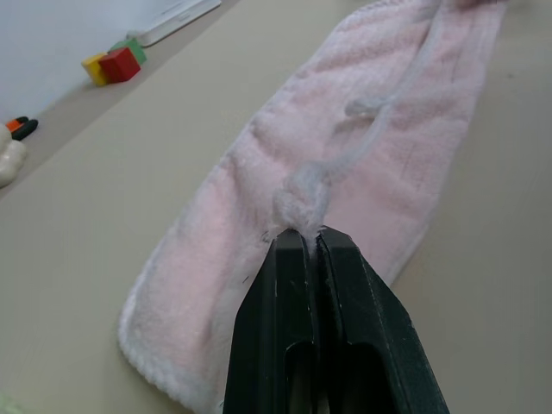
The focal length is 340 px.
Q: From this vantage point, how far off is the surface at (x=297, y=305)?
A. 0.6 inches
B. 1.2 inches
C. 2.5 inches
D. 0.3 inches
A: C. 2.5 inches
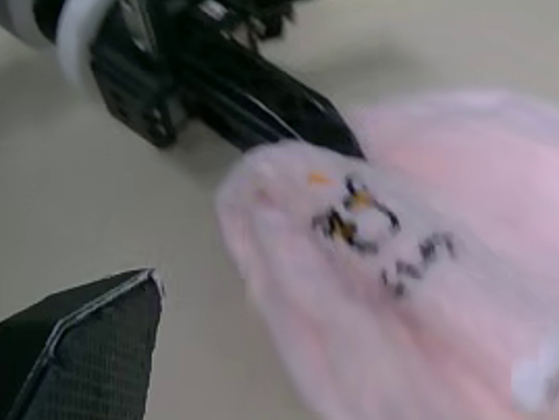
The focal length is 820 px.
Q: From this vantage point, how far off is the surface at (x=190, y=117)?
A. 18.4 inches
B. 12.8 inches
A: B. 12.8 inches
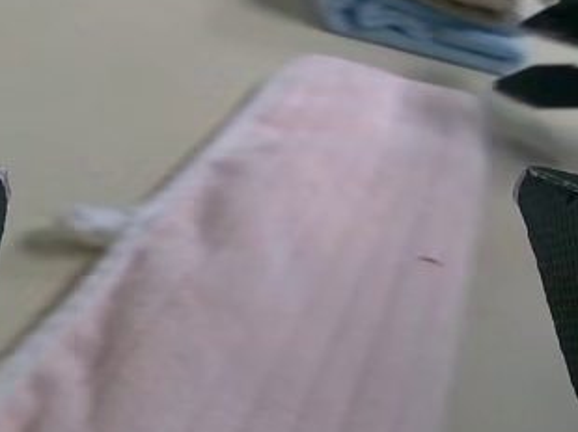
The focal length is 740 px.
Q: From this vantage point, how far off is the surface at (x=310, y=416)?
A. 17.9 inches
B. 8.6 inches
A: B. 8.6 inches
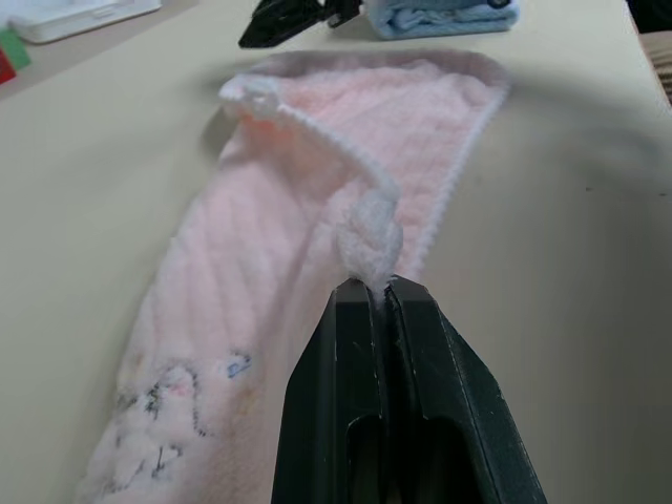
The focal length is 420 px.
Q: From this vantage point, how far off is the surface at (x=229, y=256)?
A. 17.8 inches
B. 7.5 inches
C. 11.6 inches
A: B. 7.5 inches
